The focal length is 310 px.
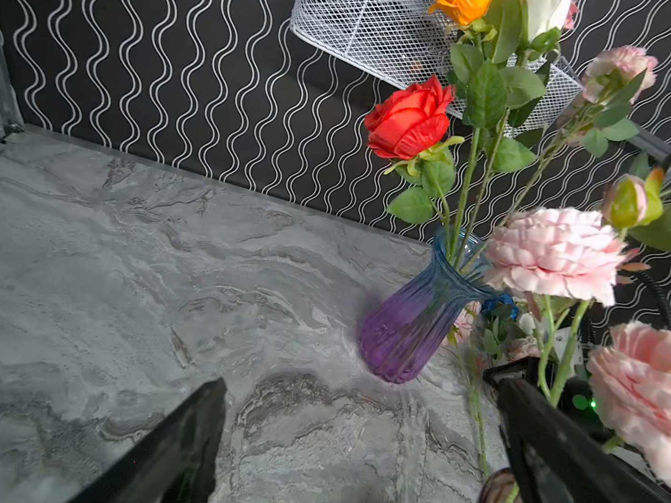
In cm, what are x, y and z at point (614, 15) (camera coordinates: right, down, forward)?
(46.7, -37.0, 44.5)

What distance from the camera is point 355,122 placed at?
575mm

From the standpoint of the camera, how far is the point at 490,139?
1.007 ft

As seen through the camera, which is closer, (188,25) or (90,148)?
(188,25)

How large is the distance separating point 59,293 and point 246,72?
0.384 metres

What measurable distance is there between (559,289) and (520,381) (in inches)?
4.11

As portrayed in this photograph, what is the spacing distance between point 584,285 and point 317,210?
538 millimetres

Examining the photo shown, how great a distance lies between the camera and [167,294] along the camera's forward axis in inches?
17.18

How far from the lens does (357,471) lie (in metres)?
0.381

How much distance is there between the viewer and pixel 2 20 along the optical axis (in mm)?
463

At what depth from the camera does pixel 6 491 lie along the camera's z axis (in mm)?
289

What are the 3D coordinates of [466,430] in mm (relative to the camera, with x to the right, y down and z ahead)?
(198, 249, 463)

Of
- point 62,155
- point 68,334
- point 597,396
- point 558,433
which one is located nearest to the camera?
point 558,433

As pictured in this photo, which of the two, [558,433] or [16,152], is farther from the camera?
[16,152]

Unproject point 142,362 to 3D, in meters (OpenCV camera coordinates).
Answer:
(-0.211, 0.113, 0.378)

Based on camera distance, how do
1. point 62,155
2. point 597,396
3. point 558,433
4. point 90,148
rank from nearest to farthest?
point 558,433 < point 597,396 < point 62,155 < point 90,148

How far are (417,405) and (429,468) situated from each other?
7.2cm

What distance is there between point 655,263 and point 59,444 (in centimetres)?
100.5

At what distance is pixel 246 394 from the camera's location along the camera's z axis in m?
0.393

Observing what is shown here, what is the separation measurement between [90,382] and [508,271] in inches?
15.98

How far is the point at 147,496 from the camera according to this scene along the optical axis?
0.069m

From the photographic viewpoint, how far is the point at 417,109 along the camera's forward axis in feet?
0.792

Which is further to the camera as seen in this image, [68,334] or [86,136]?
[86,136]
